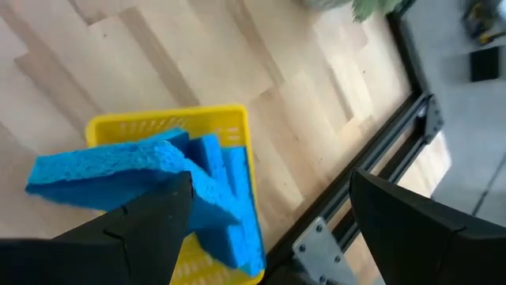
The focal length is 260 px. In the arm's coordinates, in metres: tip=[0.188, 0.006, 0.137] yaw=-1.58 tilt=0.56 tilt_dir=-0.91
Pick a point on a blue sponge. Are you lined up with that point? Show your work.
Blue sponge: at (96, 177)
Where the gripper would land: (213, 164)
Error right in the picture ≈ -0.068 m
Error up in the picture ≈ 0.004 m
Picture right, in the arm's axes = (cos(yaw), sin(yaw)) = (cos(-1.58), sin(-1.58)) = (-0.009, -1.000)
Picture up, in the arm's axes = (-sin(yaw), cos(yaw)) = (1.000, -0.009)
Move = error right × picture right + error up × picture up = -0.068 × (-0.009, -1.000) + 0.004 × (1.000, -0.009) = (0.005, 0.068) m
Target = tip + move = (0.188, 0.006) + (0.005, 0.068) = (0.193, 0.074) m
Distance to move = √(0.005² + 0.068²) = 0.068 m
Lined up (within 0.02 m)? 0.068 ≥ 0.02, so no
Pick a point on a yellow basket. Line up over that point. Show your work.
Yellow basket: at (220, 119)
Where the gripper would land: (213, 164)
Error right in the picture ≈ 0.011 m
Error up in the picture ≈ 0.033 m
Picture right, in the arm's axes = (cos(yaw), sin(yaw)) = (cos(-1.58), sin(-1.58)) = (-0.009, -1.000)
Picture up, in the arm's axes = (-sin(yaw), cos(yaw)) = (1.000, -0.009)
Move = error right × picture right + error up × picture up = 0.011 × (-0.009, -1.000) + 0.033 × (1.000, -0.009) = (0.033, -0.011) m
Target = tip + move = (0.188, 0.006) + (0.033, -0.011) = (0.221, -0.005) m
Distance to move = √(0.033² + (-0.011)²) = 0.035 m
Lined up before the move (within 0.02 m)? 0.035 ≥ 0.02, so no
